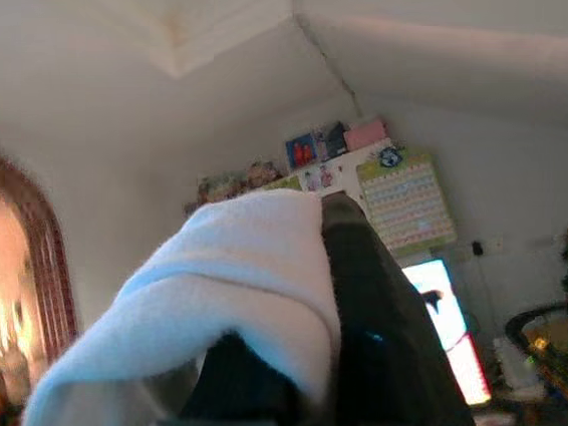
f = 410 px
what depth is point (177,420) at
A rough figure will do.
~6 centimetres

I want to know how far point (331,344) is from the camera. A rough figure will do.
~8 centimetres

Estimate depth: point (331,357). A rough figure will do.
~8 centimetres

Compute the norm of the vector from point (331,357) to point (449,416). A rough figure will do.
~2 centimetres

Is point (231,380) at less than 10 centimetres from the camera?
Yes

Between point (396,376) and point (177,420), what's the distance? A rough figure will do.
~4 centimetres

